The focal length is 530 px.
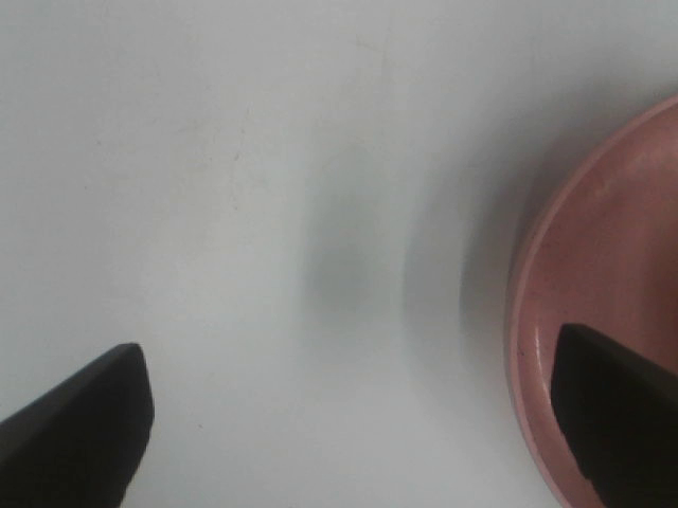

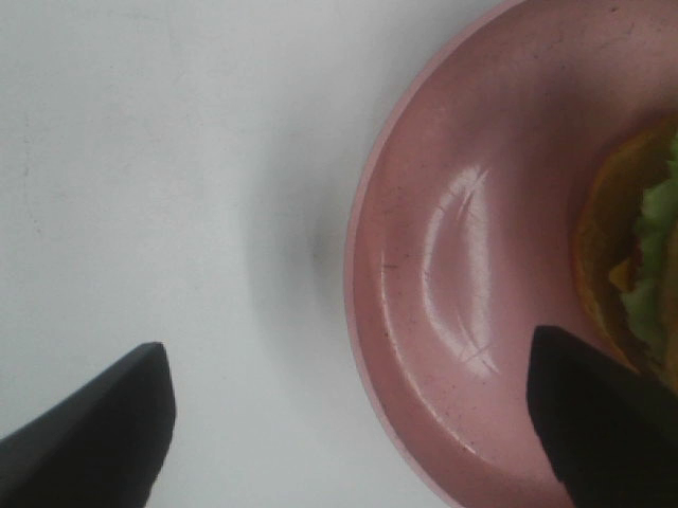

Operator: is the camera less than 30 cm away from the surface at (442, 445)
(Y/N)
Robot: Y
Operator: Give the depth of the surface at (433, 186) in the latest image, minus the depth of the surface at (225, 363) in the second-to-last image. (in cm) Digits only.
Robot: -3.6
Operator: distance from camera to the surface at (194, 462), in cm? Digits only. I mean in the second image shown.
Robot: 21.1
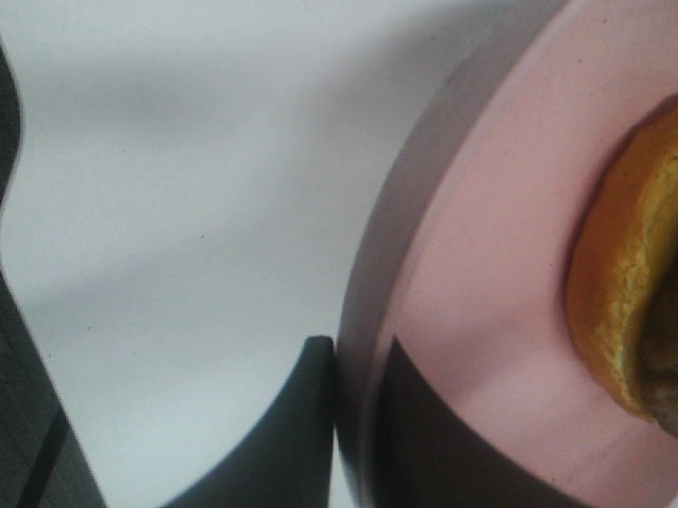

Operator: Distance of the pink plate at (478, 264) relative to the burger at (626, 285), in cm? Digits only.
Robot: 4.0
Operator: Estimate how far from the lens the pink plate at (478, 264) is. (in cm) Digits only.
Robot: 13.0
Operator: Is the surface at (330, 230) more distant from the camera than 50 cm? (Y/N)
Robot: N
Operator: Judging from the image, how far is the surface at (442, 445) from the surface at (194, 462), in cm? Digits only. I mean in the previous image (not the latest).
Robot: 9.8
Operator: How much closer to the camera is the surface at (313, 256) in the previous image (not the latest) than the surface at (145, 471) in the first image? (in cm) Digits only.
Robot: 3.5
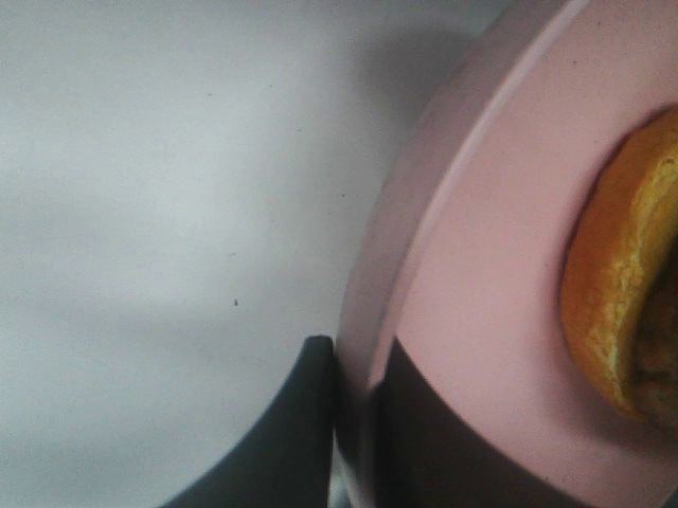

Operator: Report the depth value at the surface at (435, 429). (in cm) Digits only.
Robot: 8.1
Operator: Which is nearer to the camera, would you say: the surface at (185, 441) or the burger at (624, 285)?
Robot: burger at (624, 285)
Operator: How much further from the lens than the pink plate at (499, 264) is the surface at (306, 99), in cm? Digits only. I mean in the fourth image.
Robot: 4.8
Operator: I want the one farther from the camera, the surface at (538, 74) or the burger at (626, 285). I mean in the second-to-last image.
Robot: burger at (626, 285)
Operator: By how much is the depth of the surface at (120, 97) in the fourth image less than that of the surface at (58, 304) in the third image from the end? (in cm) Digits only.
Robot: 4.8
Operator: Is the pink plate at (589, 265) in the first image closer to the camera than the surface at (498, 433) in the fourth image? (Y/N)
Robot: N
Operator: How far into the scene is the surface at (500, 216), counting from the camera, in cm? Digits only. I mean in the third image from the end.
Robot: 20.4
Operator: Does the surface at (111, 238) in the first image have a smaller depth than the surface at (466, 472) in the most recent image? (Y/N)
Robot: N
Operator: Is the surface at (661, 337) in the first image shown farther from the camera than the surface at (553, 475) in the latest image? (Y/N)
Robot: Y
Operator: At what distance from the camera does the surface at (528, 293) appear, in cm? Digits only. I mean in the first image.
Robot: 22.9
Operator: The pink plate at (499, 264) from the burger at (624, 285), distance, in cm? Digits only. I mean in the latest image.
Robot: 3.2
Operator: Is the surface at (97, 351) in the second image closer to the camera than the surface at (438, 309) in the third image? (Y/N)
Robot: N
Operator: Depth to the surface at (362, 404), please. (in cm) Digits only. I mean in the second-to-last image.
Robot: 8.8
